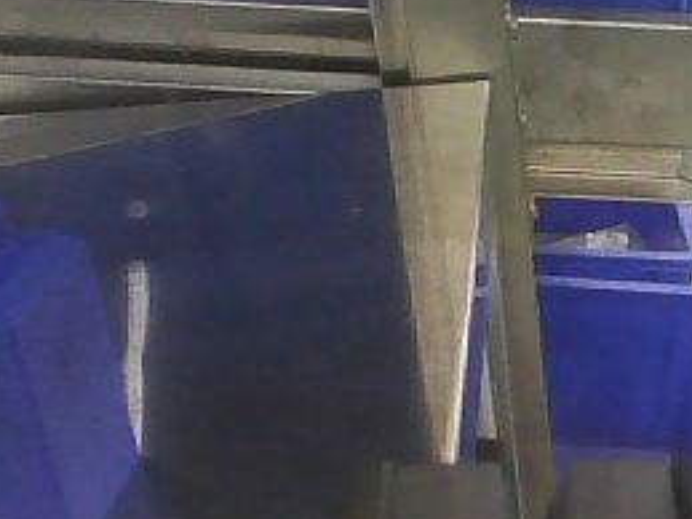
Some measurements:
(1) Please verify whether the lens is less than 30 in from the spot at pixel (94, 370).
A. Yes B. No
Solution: A.
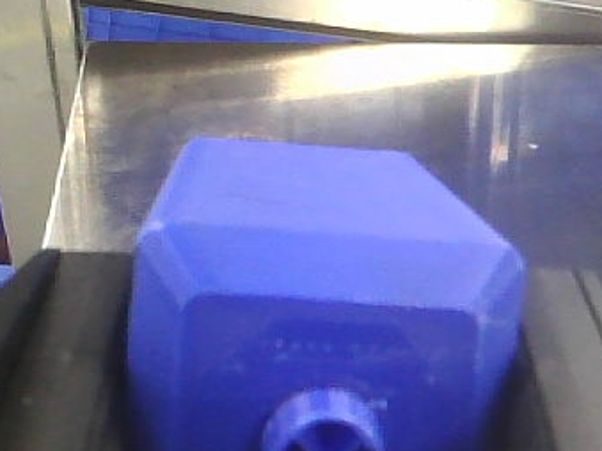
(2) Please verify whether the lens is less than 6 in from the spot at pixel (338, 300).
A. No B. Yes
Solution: B.
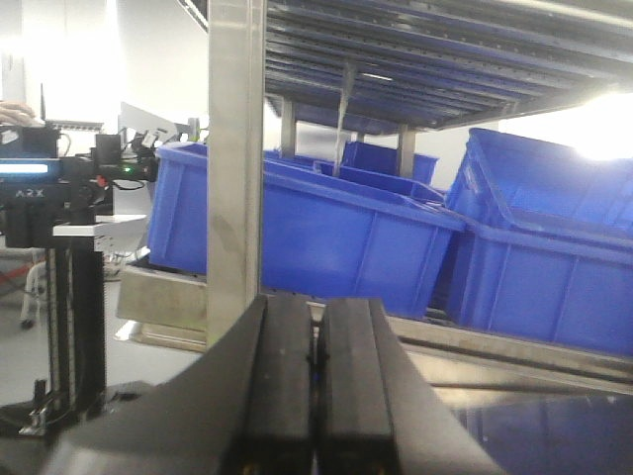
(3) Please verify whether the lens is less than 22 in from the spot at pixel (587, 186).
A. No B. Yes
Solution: A.
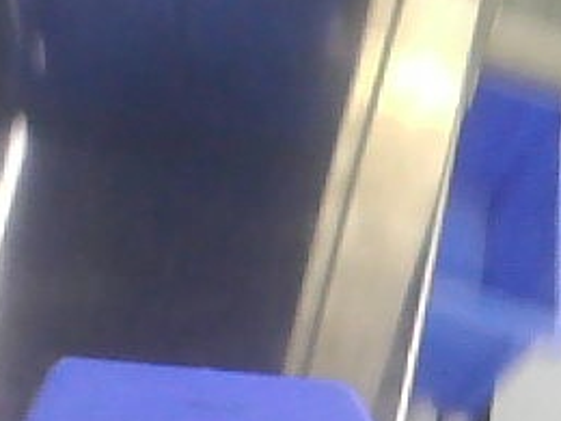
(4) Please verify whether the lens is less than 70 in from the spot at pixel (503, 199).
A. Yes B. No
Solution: A.
